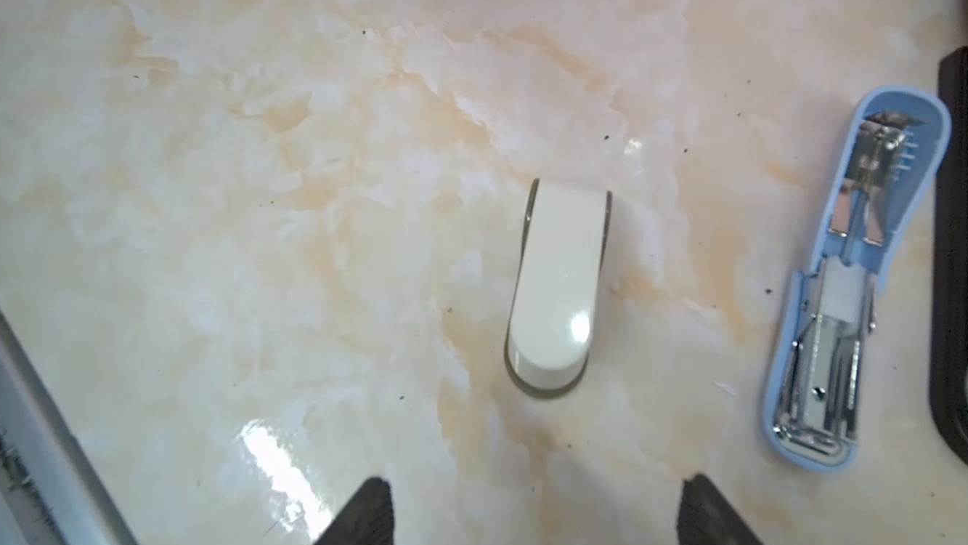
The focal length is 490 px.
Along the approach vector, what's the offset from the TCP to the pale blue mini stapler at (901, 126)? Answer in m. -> Approx. 0.088 metres
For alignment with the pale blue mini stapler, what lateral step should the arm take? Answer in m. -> 0.119 metres right
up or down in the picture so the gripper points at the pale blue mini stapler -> Up
